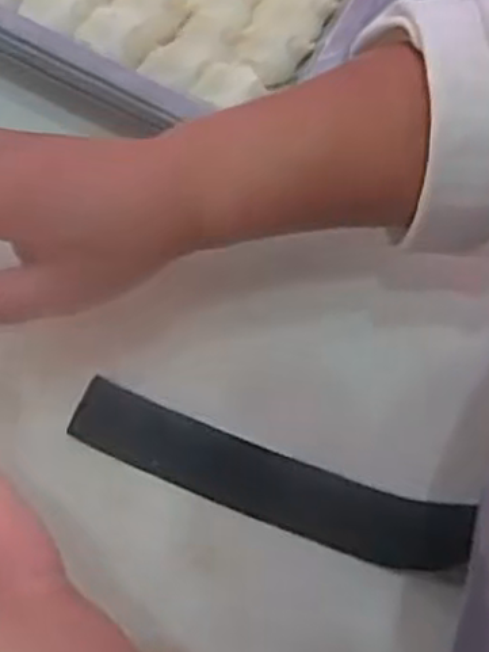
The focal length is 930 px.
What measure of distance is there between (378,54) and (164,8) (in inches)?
6.01

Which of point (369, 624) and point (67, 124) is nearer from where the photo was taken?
point (369, 624)

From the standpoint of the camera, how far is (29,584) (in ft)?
0.949

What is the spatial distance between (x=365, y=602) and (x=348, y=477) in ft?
0.172

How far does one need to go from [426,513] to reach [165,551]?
0.384 feet

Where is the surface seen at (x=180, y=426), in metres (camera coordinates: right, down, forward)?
(-0.031, 0.046, 0.451)

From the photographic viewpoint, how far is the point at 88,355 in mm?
452

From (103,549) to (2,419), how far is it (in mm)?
74

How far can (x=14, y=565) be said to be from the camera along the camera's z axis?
11.43 inches

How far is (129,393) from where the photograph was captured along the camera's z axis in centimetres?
45.1

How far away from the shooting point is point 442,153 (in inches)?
14.19

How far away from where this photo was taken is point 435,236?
1.223 ft

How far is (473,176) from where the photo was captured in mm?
365

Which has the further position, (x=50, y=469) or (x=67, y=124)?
(x=67, y=124)

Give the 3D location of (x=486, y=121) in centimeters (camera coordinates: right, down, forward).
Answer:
(9.2, -7.8, 35.9)

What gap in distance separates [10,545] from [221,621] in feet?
0.522

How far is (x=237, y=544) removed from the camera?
43.9cm

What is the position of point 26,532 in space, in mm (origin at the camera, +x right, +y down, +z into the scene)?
(-70, 65, 302)

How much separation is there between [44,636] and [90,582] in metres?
0.141

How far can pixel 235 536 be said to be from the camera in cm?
44.0
